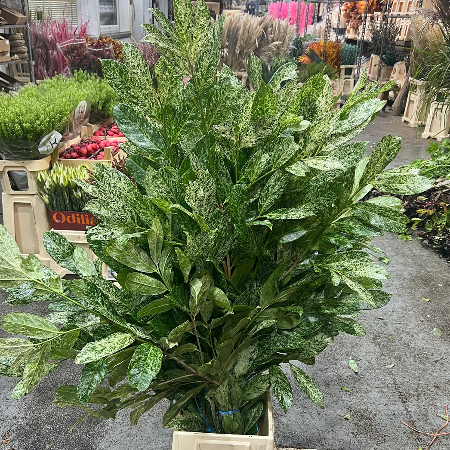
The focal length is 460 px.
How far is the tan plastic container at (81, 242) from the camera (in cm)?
252.3
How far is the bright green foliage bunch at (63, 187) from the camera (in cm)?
248.4
